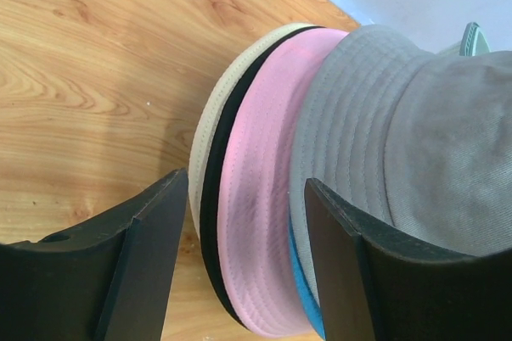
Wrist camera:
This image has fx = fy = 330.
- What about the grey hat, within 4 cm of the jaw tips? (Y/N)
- N.
